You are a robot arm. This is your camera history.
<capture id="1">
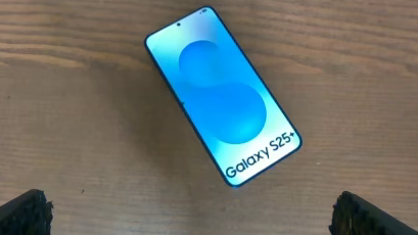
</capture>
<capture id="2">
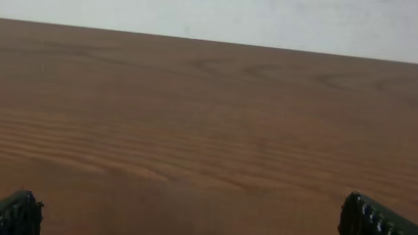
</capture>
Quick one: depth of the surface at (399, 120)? About 45.9 cm.
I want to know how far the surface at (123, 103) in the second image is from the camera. About 42.6 cm.
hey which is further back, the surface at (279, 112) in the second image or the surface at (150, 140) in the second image The surface at (279, 112) in the second image.
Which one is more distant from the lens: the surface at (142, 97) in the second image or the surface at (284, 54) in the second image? The surface at (284, 54) in the second image.
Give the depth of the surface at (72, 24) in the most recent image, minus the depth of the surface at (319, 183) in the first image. 32.2 cm.
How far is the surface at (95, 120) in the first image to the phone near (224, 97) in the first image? About 11.7 cm.
